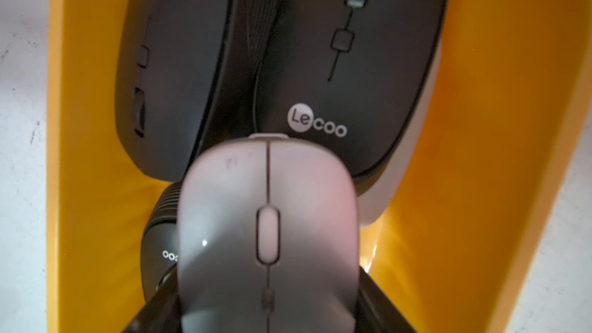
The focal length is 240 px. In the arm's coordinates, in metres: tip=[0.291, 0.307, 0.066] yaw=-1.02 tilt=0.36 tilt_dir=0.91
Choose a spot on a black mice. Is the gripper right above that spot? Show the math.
Black mice: at (179, 58)
Where the gripper would land: (275, 280)
Gap right in the picture ≈ -0.034 m
Gap up in the picture ≈ 0.078 m
Picture right, in the arm's axes = (cos(yaw), sin(yaw)) = (cos(-1.02), sin(-1.02)) = (0.523, -0.852)
Picture up, in the arm's axes = (-sin(yaw), cos(yaw)) = (0.852, 0.523)
Move = gap right × picture right + gap up × picture up = -0.034 × (0.523, -0.852) + 0.078 × (0.852, 0.523) = (0.049, 0.070) m
Goal = tip + move = (0.291, 0.307) + (0.049, 0.070) = (0.340, 0.377) m
Distance to move = √(0.049² + 0.070²) = 0.085 m
Lined up (within 0.02 m)? 0.085 ≥ 0.02, so no
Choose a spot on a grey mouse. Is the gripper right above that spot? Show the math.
Grey mouse: at (268, 226)
Where the gripper would land: (275, 280)
Gap right in the picture ≈ -0.002 m
Gap up in the picture ≈ 0.026 m
Picture right, in the arm's axes = (cos(yaw), sin(yaw)) = (cos(-1.02), sin(-1.02)) = (0.523, -0.852)
Picture up, in the arm's axes = (-sin(yaw), cos(yaw)) = (0.852, 0.523)
Move = gap right × picture right + gap up × picture up = -0.002 × (0.523, -0.852) + 0.026 × (0.852, 0.523) = (0.021, 0.015) m
Goal = tip + move = (0.291, 0.307) + (0.021, 0.015) = (0.312, 0.322) m
Distance to move = √(0.021² + 0.015²) = 0.026 m
Lined up (within 0.02 m)? 0.026 ≥ 0.02, so no
